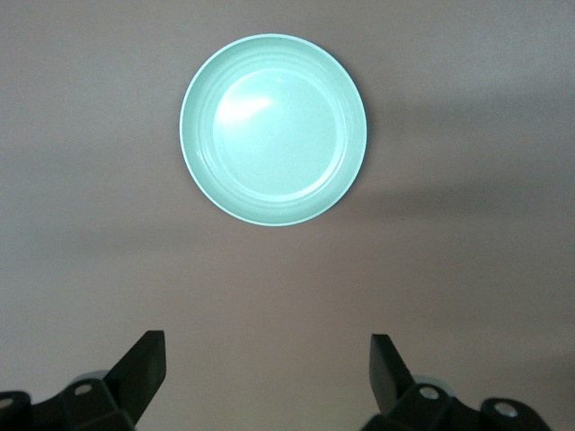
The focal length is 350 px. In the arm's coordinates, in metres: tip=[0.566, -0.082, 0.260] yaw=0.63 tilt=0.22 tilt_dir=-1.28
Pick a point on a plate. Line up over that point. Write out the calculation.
Plate: pixel (274, 125)
Spot straight below the gripper: (296, 210)
Offset right in the picture: about -0.024 m
Offset up in the picture: about 0.096 m
Picture right, in the arm's axes = (cos(yaw), sin(yaw)) = (cos(0.63), sin(0.63)) = (0.808, 0.589)
Picture up, in the arm's axes = (-sin(yaw), cos(yaw)) = (-0.589, 0.808)
Move = offset right * picture right + offset up * picture up = -0.024 * (0.808, 0.589) + 0.096 * (-0.589, 0.808) = (-0.076, 0.063) m
Goal = tip + move = (0.566, -0.082) + (-0.076, 0.063) = (0.490, -0.019) m
Length of the move = sqrt((-0.076)^2 + 0.063^2) = 0.099 m
Lined up already (within 0.02 m)? 0.099 >= 0.02, so no
